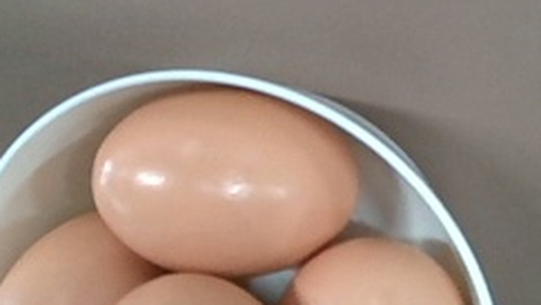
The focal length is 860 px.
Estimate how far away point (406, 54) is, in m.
0.20
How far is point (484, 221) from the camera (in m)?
0.20
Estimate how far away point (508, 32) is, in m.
0.19
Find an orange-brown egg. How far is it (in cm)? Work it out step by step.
Position in the image: (221, 181)
Endpoints: (92, 181), (357, 181)
Span in pixels = 357 - 92 = 265 px
Real span ≈ 5.7 cm
Depth = focal length * real span / span in pixels = 860 * 5.7 / 265 = 18.5 cm
